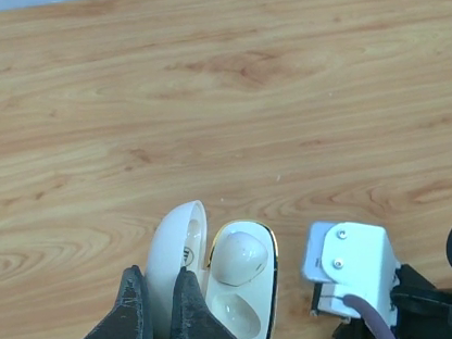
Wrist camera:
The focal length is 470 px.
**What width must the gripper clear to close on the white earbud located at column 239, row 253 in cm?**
1.8 centimeters.

